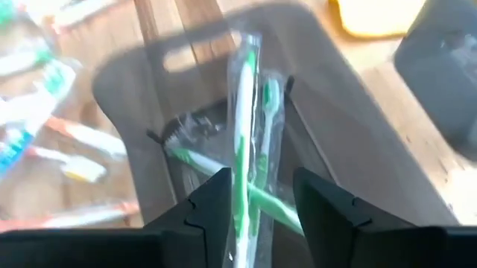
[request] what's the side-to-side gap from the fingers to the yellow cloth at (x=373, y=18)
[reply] 0.117 metres right, roughly.
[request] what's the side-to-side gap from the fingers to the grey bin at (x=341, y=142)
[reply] 0.066 metres right, roughly.
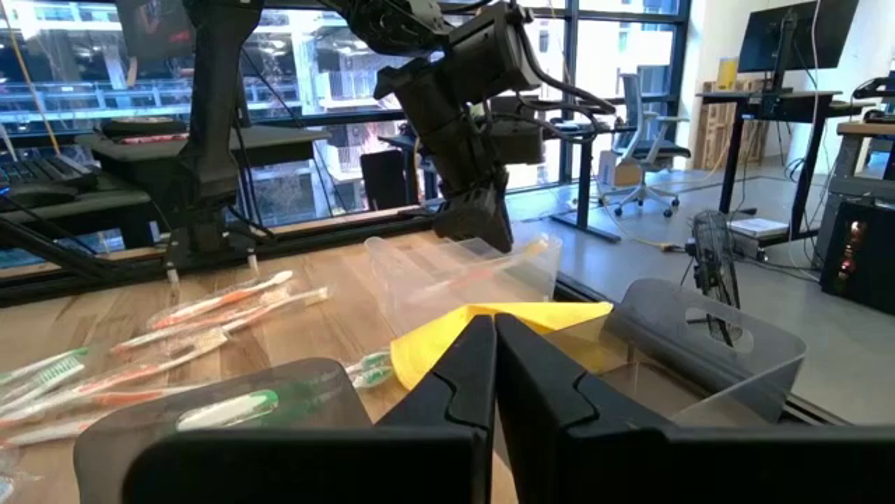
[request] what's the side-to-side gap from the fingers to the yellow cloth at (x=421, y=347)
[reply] 0.040 metres left, roughly.
